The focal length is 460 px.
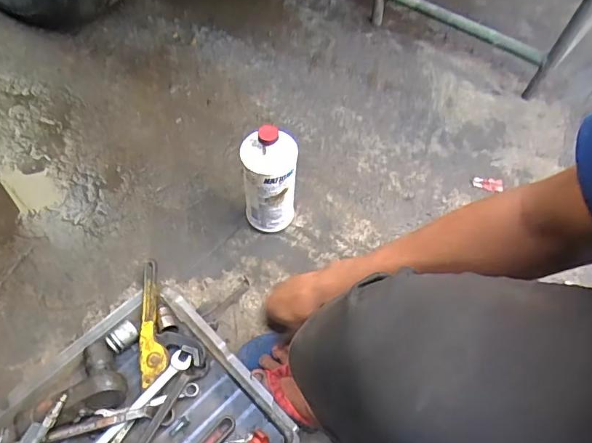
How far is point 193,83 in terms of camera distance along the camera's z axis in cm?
100.7

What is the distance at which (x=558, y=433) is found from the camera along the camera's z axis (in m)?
0.22

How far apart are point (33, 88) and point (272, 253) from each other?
65.7 centimetres

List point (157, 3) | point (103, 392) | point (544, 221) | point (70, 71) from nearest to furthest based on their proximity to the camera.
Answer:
point (544, 221) < point (103, 392) < point (70, 71) < point (157, 3)

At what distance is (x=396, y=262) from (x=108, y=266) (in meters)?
0.52

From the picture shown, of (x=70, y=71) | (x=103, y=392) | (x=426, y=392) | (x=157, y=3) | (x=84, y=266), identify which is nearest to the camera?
(x=426, y=392)

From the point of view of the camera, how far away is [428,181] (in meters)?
0.90

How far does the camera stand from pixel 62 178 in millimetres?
850

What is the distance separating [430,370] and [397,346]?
18 millimetres

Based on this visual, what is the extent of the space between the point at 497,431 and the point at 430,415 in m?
0.03

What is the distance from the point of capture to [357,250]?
0.81 m

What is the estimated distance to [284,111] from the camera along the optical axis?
96.4 centimetres

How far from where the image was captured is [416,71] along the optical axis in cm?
107.5

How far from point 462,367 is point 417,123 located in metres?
0.84

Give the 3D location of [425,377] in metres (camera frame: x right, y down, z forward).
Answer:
(0.059, 0.072, 0.212)

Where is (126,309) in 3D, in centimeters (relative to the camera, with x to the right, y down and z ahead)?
(-27.1, 14.0, 71.0)

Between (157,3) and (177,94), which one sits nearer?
(177,94)

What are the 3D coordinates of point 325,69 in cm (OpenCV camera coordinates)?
(6.5, -34.6, 105.4)

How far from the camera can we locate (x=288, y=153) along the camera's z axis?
688mm

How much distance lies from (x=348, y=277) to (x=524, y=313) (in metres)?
0.28

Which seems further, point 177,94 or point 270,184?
point 177,94

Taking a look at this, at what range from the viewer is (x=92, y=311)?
72.2cm

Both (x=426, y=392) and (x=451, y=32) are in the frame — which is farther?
(x=451, y=32)
